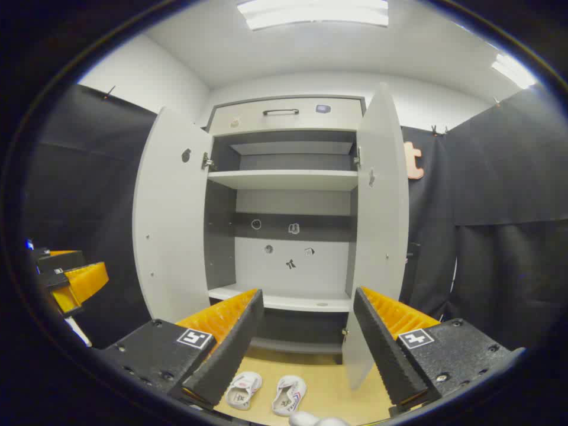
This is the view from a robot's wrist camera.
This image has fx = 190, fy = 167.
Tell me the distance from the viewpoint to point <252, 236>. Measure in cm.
about 80.5 cm
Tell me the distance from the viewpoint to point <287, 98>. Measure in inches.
about 21.2 in
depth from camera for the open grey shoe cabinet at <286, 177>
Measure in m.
about 0.583 m
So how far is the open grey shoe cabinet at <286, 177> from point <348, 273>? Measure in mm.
about 466 mm
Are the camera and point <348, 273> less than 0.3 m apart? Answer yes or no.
no
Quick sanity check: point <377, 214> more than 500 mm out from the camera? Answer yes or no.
no
